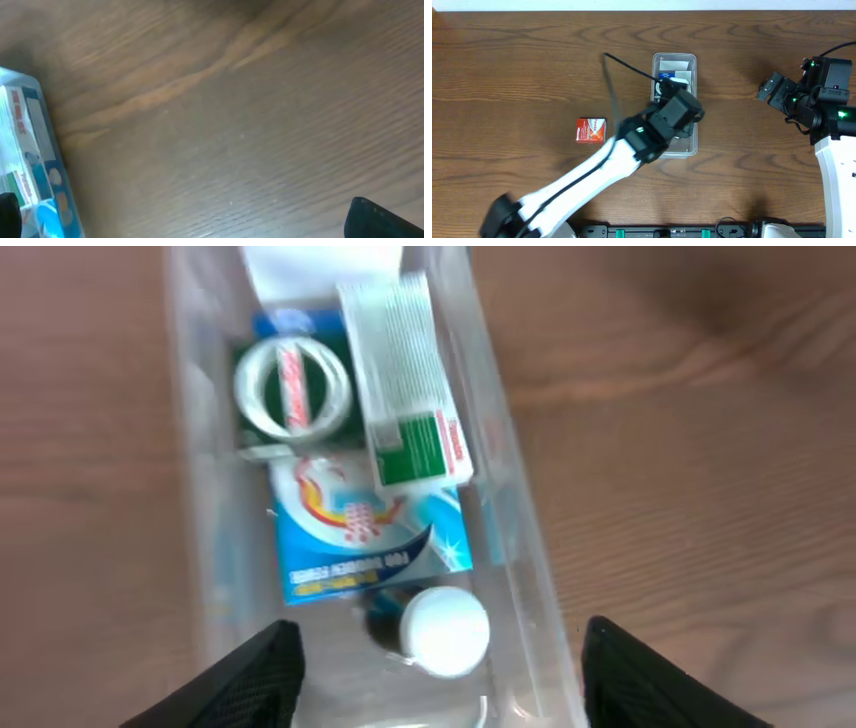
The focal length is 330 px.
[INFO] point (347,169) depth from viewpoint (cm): 29.6
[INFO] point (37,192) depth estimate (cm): 29.5
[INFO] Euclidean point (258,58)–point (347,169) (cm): 12.5
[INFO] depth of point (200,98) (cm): 32.3
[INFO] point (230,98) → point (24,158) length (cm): 20.2
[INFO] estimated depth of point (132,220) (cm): 33.0
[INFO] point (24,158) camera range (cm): 29.4
